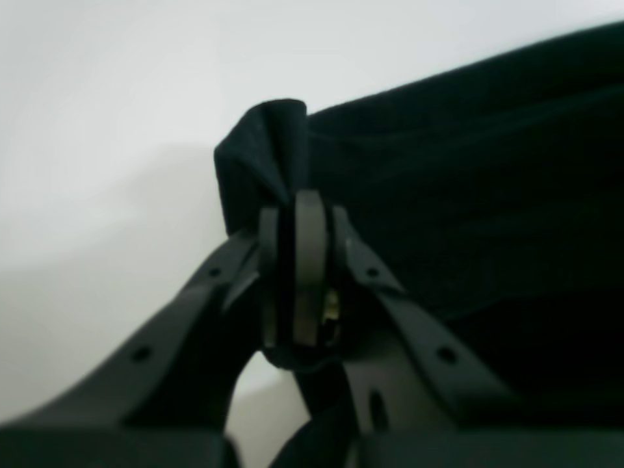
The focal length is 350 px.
How far from the camera would you say the point at <195, 212> is? Use a full sentence.
From the viewpoint of this photo, the point at <195, 212> is 6.1 in away.
Please determine whether the point at <91, 137> is closer to the camera than the point at <393, 24>.
no
Work out whether the point at <264, 37> or the point at <21, 110> is the more distant one. Use a full sentence.
When the point at <264, 37> and the point at <21, 110> are compared by camera distance, the farther is the point at <21, 110>.
What's the depth of the point at <108, 124> in this frame? Use a full sentence.
Relative to the camera, the point at <108, 124> sits at a depth of 6.0 in.
For this image, determine the depth of the point at <208, 245>. Use a full sentence.
Relative to the camera, the point at <208, 245> sits at a depth of 6.2 in.
In three-dimensional space, how far apart are the point at <195, 212> and the point at <393, 24>? Use a full sentence.
The distance of the point at <195, 212> from the point at <393, 24> is about 4.2 in.
